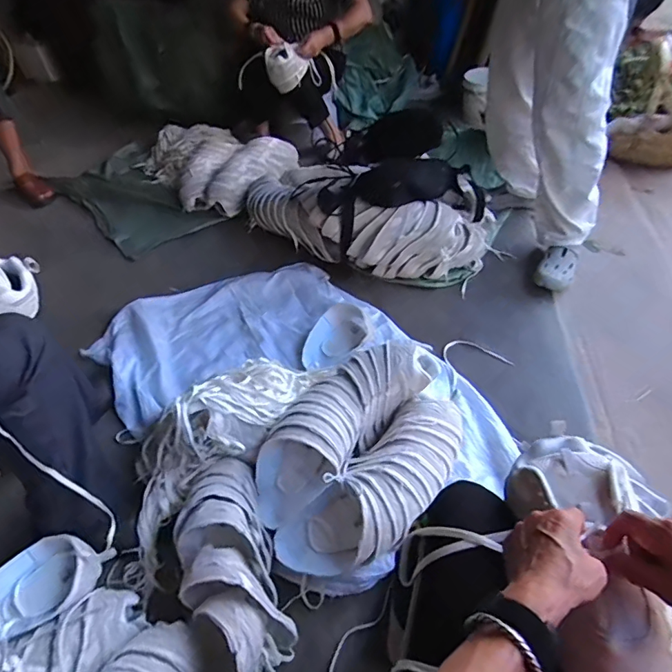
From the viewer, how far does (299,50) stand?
5.485 ft

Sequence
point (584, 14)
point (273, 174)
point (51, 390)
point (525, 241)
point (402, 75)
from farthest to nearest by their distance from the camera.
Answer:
point (402, 75) → point (273, 174) → point (525, 241) → point (584, 14) → point (51, 390)

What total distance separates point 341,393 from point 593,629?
647 mm

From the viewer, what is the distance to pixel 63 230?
193.0 centimetres

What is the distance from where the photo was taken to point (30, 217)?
2083 millimetres

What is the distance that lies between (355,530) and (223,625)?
0.28m

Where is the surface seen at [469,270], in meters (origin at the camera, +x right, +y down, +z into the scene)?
(0.405, -0.200, 1.440)

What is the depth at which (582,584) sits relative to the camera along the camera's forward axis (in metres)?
0.38

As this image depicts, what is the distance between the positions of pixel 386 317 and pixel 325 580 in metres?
0.71

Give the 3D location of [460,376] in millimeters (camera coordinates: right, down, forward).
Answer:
(319, 103, 1215)

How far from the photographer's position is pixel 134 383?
4.238 ft

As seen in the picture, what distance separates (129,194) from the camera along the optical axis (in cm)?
189.8

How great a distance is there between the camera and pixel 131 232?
1790 mm

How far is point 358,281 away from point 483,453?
0.69m

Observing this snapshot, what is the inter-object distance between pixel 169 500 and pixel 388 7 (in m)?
2.27

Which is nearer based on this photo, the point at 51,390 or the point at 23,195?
the point at 51,390

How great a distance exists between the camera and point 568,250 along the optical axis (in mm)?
1342

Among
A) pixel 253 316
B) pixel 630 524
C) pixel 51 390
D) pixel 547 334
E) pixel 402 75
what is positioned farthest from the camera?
pixel 402 75

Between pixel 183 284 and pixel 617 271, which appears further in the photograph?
pixel 183 284

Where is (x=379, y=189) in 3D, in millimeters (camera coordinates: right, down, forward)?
(130, -436, 1412)

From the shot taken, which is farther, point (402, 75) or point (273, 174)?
point (402, 75)

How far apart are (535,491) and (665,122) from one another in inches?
54.86

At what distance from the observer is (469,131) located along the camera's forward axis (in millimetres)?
1880
